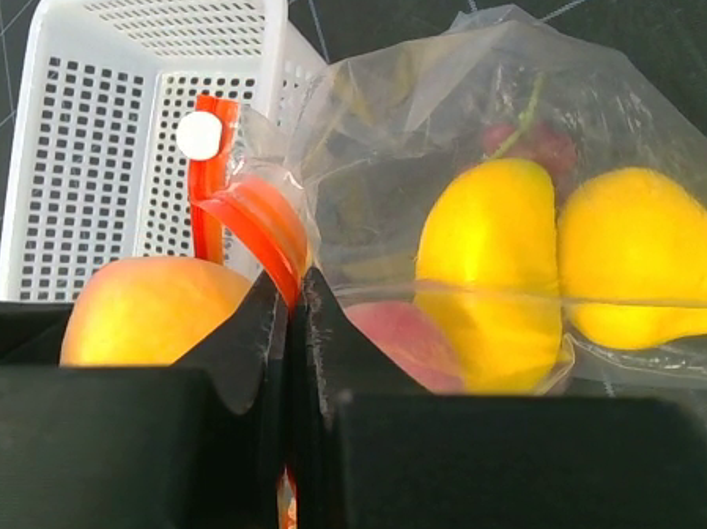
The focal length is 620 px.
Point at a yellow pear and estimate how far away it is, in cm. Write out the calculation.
Pixel: (638, 243)
Edges: (658, 171), (690, 336)
Span in pixels = √((690 − 658)² + (336 − 171)²) = 168 px
True span ≈ 6.8 cm
Depth = focal length × true span / span in pixels = 620 × 6.8 / 168 = 25.1 cm
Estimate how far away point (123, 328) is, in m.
0.169
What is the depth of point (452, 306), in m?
0.245
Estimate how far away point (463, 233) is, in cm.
25.0
